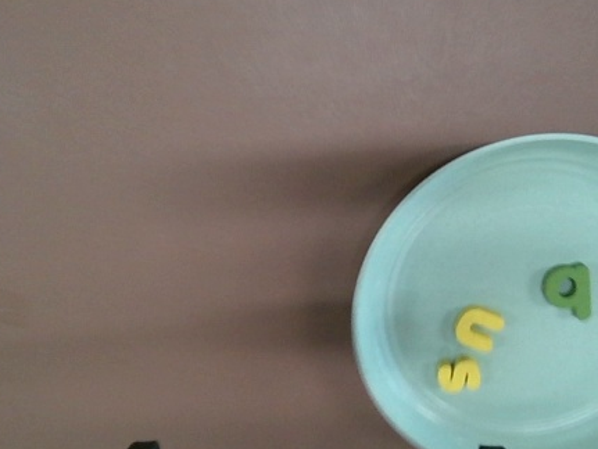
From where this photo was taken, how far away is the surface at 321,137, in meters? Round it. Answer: About 0.29 meters.
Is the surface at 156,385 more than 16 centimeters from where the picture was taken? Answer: Yes.
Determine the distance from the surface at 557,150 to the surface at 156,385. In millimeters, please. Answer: About 273 millimeters.
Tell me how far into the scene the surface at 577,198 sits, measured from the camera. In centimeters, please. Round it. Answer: About 27 centimeters.
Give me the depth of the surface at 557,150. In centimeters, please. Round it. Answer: About 26 centimeters.
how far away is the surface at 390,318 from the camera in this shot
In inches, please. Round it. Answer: About 12 inches.
